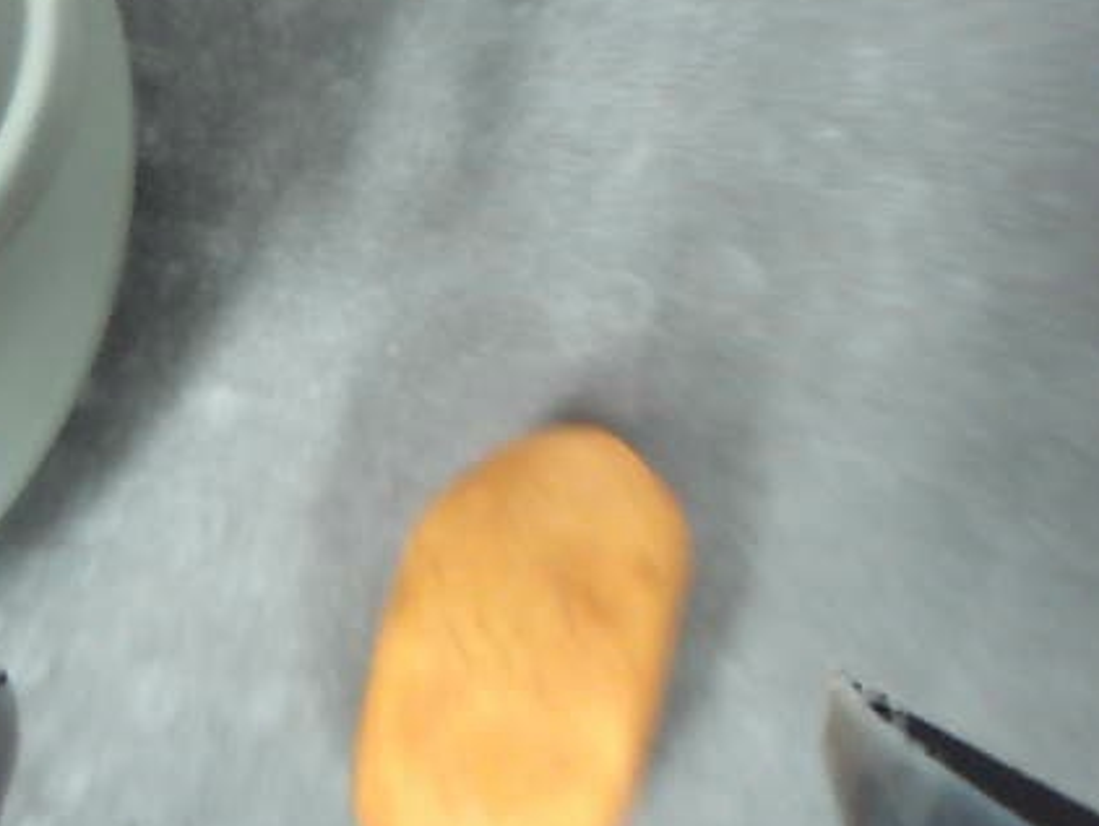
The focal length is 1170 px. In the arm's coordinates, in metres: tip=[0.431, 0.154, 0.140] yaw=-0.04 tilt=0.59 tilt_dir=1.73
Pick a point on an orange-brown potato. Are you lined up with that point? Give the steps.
Orange-brown potato: pixel (532, 618)
Where the gripper would land: (494, 713)
Gap right in the picture ≈ 0.006 m
Gap up in the picture ≈ 0.016 m
Picture right, in the arm's axes = (cos(yaw), sin(yaw)) = (cos(-0.04), sin(-0.04)) = (0.999, -0.040)
Picture up, in the arm's axes = (-sin(yaw), cos(yaw)) = (0.040, 0.999)
Move = gap right · picture right + gap up · picture up = 0.006 · (0.999, -0.040) + 0.016 · (0.040, 0.999) = (0.007, 0.016) m
Target = tip + move = (0.431, 0.154) + (0.007, 0.016) = (0.438, 0.170) m
Length of the move = √(0.007² + 0.016²) = 0.017 m
Lined up (within 0.02 m)? 0.017 < 0.02, so yes
